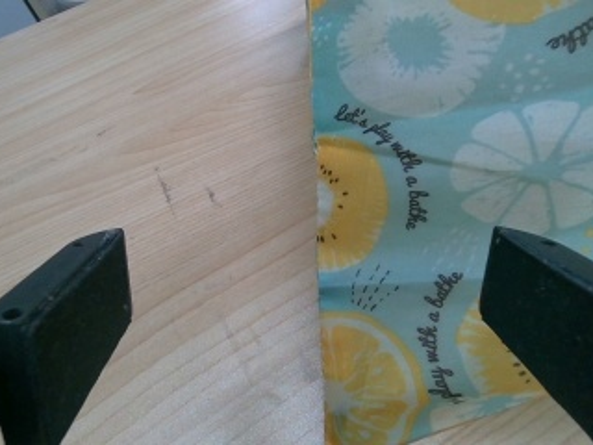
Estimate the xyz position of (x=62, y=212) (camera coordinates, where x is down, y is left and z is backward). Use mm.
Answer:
(-6, 128, -209)

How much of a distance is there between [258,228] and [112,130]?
13.0 cm

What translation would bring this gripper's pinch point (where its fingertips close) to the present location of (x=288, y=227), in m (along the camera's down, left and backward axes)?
(-0.005, 0.004, -0.072)

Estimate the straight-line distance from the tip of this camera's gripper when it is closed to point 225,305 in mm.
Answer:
66

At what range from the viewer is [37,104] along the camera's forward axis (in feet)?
0.900

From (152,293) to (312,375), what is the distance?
0.078 meters

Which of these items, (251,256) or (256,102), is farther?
(256,102)

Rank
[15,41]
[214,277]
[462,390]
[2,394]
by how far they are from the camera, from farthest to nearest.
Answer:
[15,41]
[214,277]
[462,390]
[2,394]

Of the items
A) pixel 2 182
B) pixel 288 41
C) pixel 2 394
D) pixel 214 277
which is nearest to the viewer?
pixel 2 394

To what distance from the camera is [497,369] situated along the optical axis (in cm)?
13.5

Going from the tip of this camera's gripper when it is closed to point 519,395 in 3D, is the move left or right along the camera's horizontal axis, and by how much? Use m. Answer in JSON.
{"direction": "right", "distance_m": 0.071}

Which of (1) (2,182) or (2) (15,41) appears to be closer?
(1) (2,182)

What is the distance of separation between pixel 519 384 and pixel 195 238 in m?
0.138

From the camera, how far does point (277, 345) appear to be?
0.154 m

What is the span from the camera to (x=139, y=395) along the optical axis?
148 millimetres

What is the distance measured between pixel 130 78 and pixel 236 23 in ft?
0.298

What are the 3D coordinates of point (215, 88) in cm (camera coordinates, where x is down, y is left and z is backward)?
(-8.7, 5.2, -25.6)

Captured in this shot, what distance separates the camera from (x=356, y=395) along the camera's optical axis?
129 mm

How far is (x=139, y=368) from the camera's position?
15.4 cm

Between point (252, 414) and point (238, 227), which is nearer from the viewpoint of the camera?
point (252, 414)

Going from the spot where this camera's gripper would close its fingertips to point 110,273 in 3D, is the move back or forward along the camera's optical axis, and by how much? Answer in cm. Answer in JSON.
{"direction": "back", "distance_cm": 2.8}

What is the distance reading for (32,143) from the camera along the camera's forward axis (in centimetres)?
24.8

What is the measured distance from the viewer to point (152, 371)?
15.3 centimetres

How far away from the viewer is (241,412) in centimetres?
14.1

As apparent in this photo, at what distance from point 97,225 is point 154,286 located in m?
0.055

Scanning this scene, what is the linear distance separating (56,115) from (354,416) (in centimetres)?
26.5

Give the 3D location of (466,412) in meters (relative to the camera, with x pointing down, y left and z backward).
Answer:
(0.060, -0.053, -0.132)
